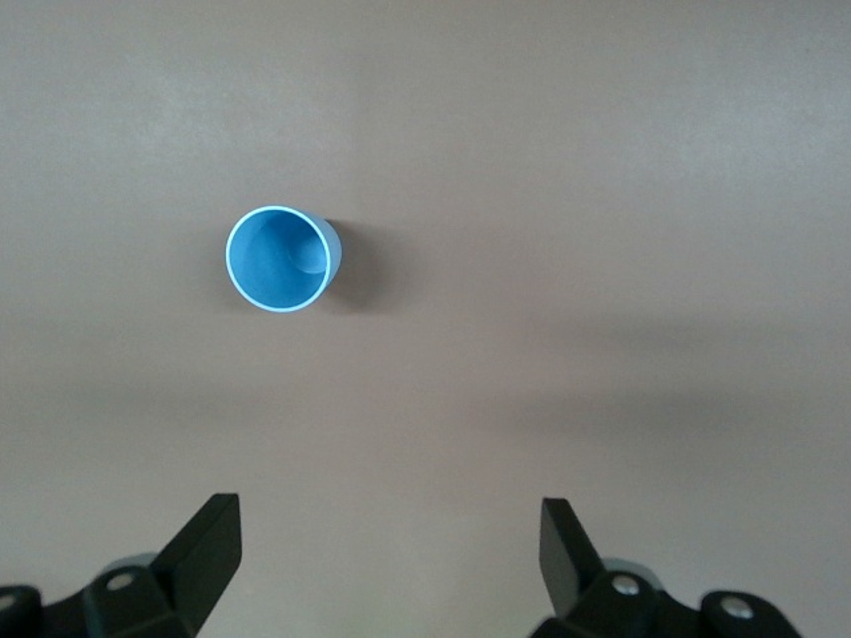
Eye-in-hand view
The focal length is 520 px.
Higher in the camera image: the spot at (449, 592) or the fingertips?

The fingertips.

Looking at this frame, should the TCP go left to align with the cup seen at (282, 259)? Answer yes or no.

Yes.

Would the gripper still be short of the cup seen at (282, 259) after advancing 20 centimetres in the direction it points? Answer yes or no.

Yes.

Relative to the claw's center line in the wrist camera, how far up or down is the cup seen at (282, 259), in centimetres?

up by 8.0

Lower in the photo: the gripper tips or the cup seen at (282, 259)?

The gripper tips.

